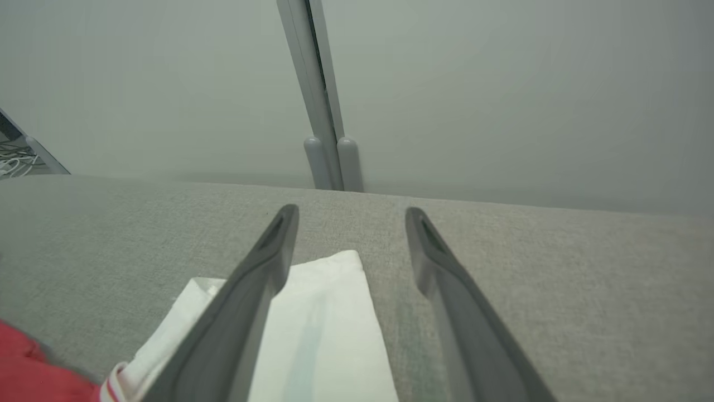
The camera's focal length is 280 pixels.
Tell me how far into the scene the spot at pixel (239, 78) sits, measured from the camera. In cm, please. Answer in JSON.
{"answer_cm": 49.2}

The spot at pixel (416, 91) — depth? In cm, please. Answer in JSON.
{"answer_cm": 43.0}

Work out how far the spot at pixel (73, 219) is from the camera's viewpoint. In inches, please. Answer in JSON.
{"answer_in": 10.3}

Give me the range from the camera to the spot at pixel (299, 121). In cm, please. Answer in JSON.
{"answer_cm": 53.1}

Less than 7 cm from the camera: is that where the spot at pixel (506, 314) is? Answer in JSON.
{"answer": false}

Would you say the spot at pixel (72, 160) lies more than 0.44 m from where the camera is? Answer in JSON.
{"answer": true}

